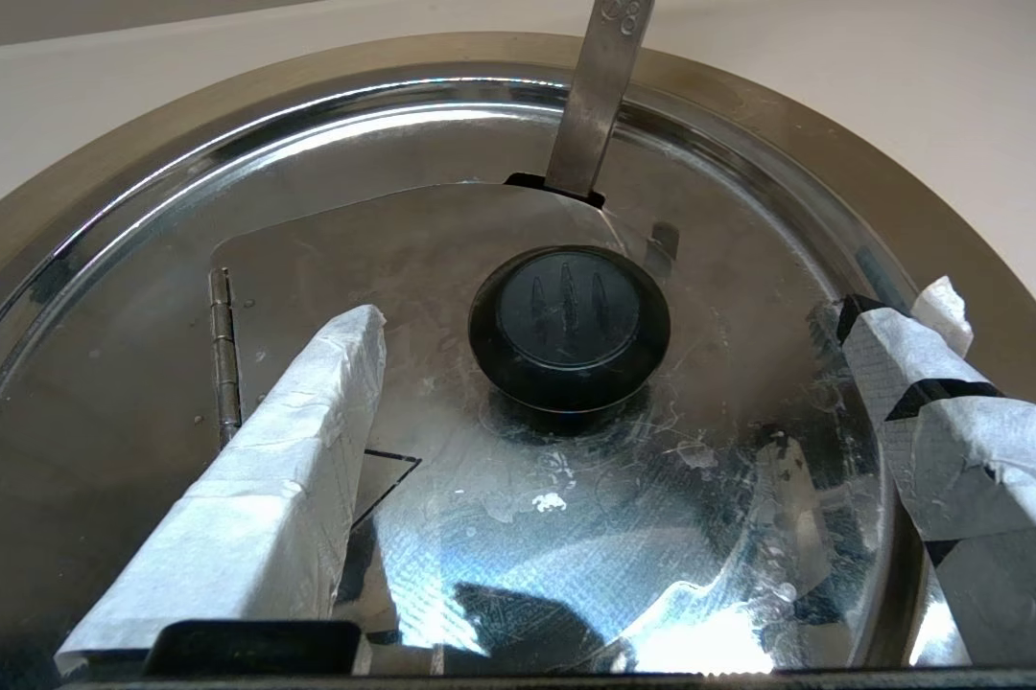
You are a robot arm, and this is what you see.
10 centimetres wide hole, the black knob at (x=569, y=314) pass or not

Yes

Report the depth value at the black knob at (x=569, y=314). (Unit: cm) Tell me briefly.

It's roughly 13.5 centimetres from the lens.

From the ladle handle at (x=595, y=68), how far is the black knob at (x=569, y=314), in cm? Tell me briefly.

Around 6.8 centimetres.

